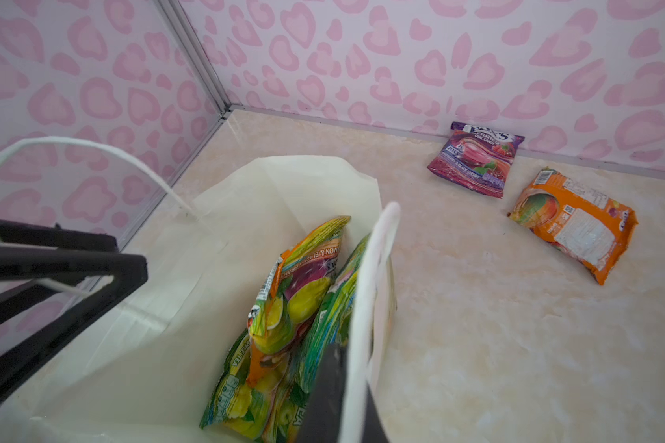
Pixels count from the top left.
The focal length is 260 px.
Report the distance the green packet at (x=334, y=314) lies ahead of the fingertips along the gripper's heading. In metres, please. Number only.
0.089
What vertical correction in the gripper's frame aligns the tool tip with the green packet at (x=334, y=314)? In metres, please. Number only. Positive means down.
0.075
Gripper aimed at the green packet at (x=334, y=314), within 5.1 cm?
No.
